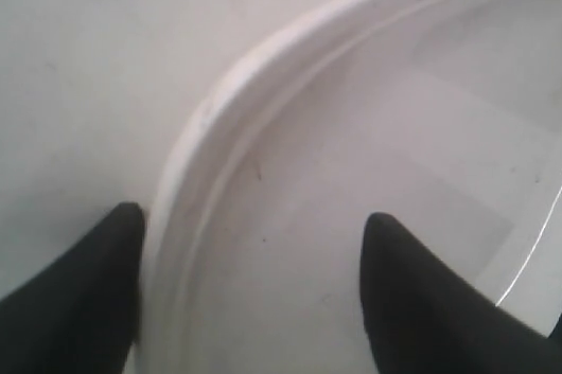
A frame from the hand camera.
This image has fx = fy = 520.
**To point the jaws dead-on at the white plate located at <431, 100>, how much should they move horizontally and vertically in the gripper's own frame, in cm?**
It's 5.4 cm right and 2.5 cm up in the gripper's frame.

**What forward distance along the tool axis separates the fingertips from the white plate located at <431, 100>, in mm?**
Approximately 55 mm.

